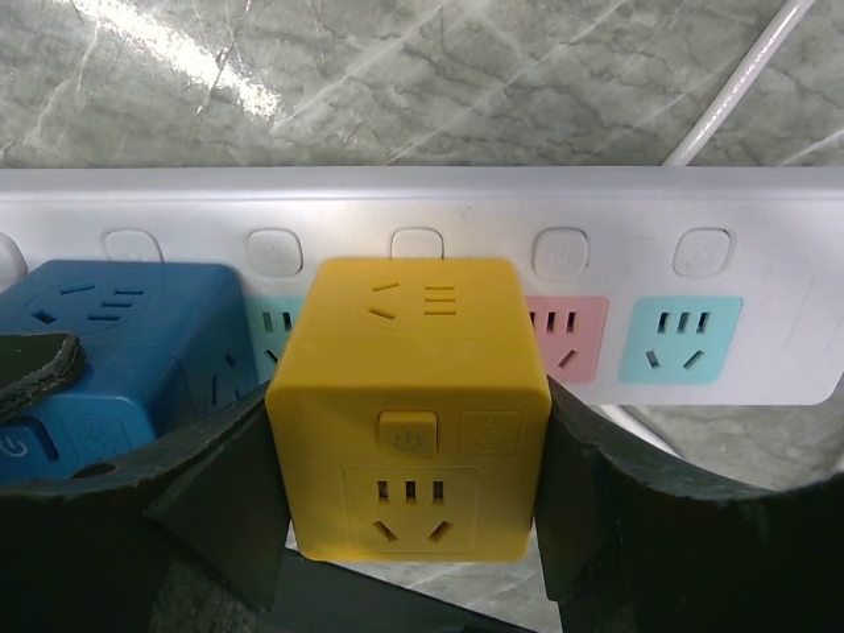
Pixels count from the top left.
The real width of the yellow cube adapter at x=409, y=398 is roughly 5.8 centimetres.
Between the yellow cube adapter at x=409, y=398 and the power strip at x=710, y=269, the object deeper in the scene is the power strip.
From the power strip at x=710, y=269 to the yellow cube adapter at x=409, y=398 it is 10.5 centimetres.
